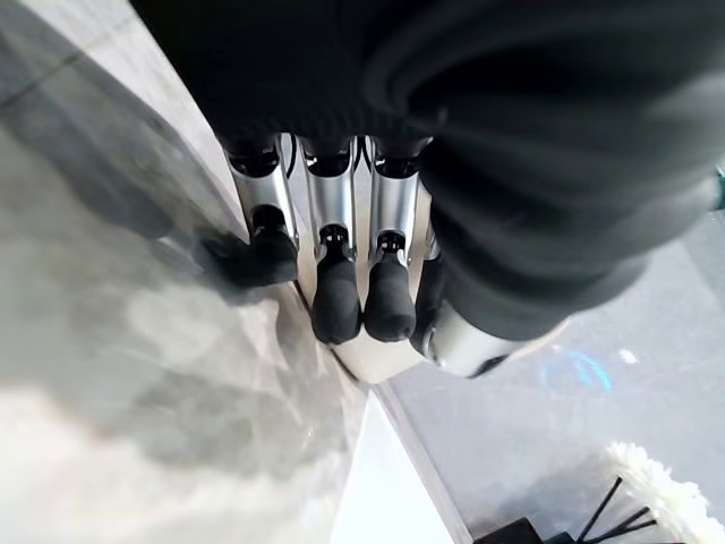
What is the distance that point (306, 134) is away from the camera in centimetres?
7.6

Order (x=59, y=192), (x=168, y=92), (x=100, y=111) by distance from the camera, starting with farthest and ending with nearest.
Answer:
(x=168, y=92) > (x=100, y=111) > (x=59, y=192)

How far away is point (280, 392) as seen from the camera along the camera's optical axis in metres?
0.110

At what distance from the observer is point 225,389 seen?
0.084 metres

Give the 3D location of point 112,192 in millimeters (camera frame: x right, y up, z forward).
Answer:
(-55, 21, 76)

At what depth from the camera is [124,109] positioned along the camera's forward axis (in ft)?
0.312

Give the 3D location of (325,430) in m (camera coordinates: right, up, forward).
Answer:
(-0.016, -0.051, 0.131)

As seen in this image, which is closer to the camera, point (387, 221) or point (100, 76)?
point (100, 76)

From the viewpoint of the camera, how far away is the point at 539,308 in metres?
0.075

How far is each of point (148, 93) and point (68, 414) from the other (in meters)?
0.111

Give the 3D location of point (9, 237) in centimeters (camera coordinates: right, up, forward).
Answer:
(-5.1, 0.8, 5.0)

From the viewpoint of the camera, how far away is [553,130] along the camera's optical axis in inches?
1.84

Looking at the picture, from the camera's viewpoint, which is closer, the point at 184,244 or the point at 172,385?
the point at 172,385

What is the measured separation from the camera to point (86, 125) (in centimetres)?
7.7

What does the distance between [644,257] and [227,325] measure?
95 millimetres

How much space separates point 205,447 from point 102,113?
0.265 ft

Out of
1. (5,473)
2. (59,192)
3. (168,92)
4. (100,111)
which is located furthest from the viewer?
(168,92)

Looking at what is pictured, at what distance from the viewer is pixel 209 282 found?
3.90 inches

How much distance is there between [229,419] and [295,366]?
52 mm

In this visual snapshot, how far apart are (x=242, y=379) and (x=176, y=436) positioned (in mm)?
30

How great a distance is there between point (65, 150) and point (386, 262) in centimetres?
9.6

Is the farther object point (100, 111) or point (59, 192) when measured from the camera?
point (100, 111)

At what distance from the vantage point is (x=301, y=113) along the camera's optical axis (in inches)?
2.76
